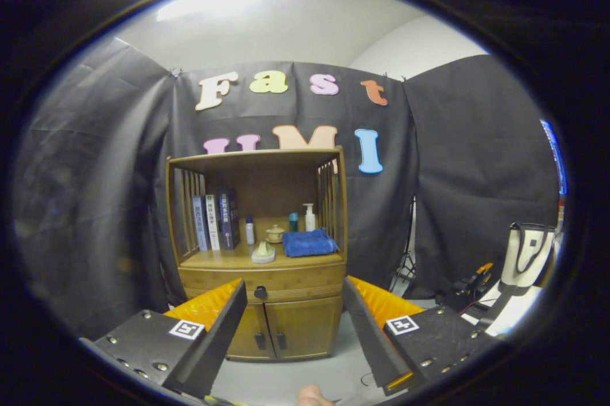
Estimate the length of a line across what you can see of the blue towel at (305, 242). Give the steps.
True size ≈ 18.3 cm
Opposite edges: (283, 245), (333, 240)
Size in pixels = √((333 - 283)² + (245 - 240)²) = 50 px
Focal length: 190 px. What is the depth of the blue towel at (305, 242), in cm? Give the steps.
Distance = focal length × true size / size in pixels = 190 × 18.3 / 50 = 69.5 cm
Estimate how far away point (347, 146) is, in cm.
104.3
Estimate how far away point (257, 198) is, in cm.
93.2
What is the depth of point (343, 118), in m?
1.024
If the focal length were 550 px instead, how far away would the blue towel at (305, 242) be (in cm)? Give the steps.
Distance = focal length × true size / size in pixels = 550 × 18.3 / 50 = 201.3 cm
